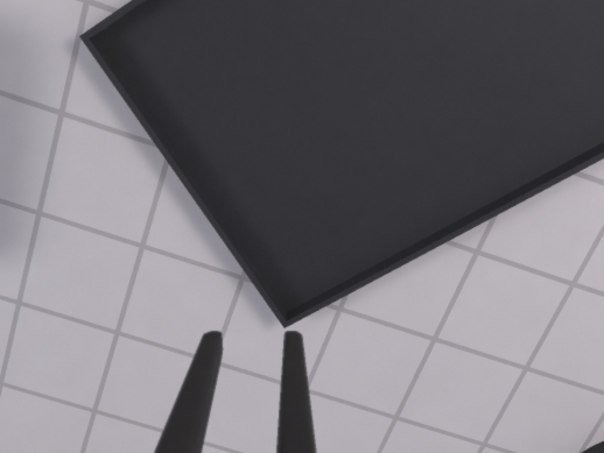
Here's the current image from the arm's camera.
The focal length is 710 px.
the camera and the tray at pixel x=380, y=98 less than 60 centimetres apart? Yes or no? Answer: Yes.
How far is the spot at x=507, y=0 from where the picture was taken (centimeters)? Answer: ~27.4 centimetres.
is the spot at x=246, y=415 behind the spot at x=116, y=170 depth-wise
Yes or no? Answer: Yes.
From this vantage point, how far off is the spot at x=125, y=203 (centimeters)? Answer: ~30.7 centimetres.
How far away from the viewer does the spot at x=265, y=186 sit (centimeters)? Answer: ~30.1 centimetres.
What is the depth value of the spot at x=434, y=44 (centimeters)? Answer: ~28.0 centimetres.
